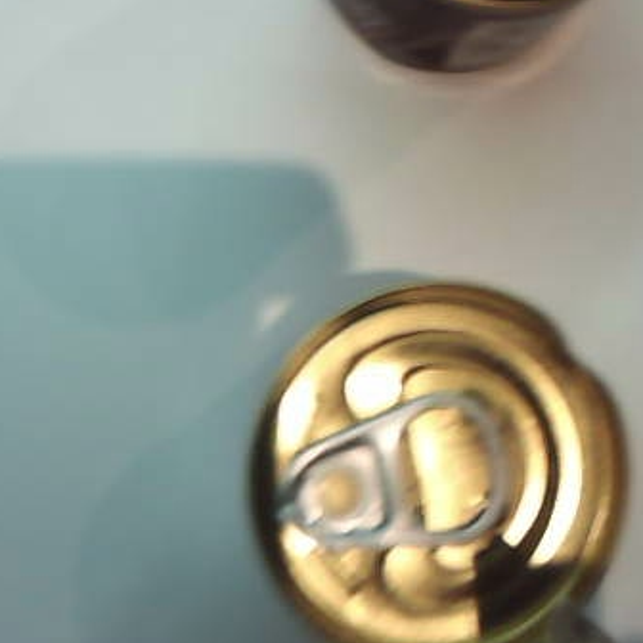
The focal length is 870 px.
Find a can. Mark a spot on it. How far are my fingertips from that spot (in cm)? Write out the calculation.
Where the fingertips would meet: pixel (195, 635), depth ≈ 9.5 cm
Can: pixel (441, 456), depth ≈ 12.5 cm
Forward = object depth − fingertip depth = 12.5 − 9.5 = 3.0 cm
Right of the fingertips ≈ 3.2 cm
Down from the fingertips ≈ -1.4 cm
Distance = √(forward² + right² + down²) = √(3.0² + 3.2² + (-1.4)²) = 4.6 cm
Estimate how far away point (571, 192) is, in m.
0.16
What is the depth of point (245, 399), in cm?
16.0
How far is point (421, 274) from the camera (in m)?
0.16
